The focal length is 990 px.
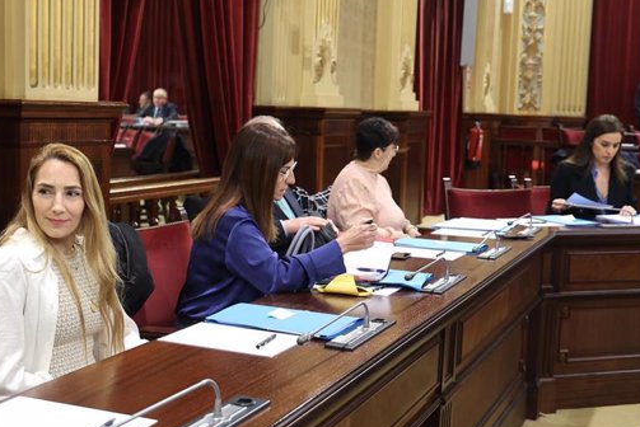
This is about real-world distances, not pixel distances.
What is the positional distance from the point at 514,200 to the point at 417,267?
6.81ft

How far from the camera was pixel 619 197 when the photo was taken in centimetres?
525

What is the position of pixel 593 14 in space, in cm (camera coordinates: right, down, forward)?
(352, -257, 1281)

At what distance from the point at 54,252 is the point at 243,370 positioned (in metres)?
0.64

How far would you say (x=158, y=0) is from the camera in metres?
14.4

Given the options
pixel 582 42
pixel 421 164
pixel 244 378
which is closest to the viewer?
pixel 244 378

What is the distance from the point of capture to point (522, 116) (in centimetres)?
1160

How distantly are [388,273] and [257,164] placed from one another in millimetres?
545

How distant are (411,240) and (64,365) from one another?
73.0 inches

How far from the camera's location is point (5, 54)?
159 inches

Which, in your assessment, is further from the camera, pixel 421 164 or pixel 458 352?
pixel 421 164

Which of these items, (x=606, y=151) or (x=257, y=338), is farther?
(x=606, y=151)

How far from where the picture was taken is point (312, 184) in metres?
6.64

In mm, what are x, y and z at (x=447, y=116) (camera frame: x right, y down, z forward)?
(1365, -1044, 10622)

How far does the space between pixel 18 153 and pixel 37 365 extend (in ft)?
5.82

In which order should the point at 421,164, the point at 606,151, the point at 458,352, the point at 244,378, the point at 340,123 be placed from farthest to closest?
the point at 421,164 > the point at 340,123 > the point at 606,151 > the point at 458,352 > the point at 244,378

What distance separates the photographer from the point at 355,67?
8.67m

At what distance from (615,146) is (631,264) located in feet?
2.55

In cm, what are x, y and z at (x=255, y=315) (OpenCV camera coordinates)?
(-17, 26, 253)

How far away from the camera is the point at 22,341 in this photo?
2212 mm

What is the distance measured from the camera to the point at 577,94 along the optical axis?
12494 mm

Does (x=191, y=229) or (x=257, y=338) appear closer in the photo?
(x=257, y=338)

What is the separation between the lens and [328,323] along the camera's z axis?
2.41 meters
